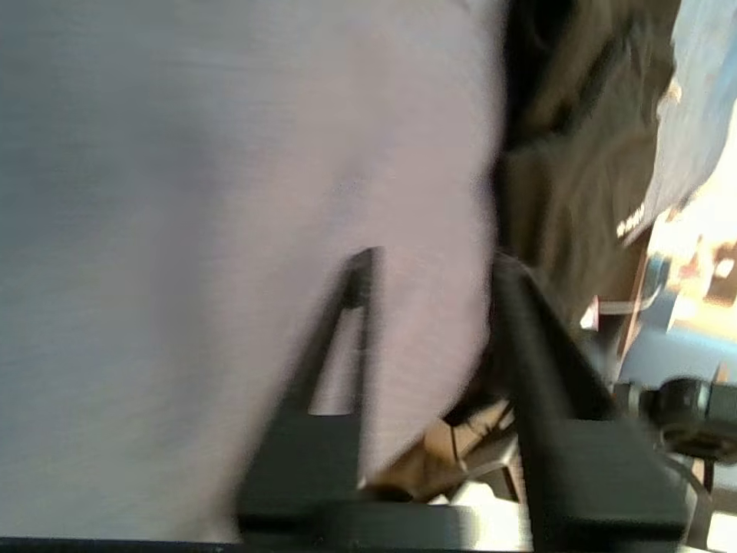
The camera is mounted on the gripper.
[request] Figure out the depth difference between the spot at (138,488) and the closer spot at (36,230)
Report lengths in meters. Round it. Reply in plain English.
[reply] Along the depth axis, the spot at (138,488) lies beyond the spot at (36,230) by 0.03 m.
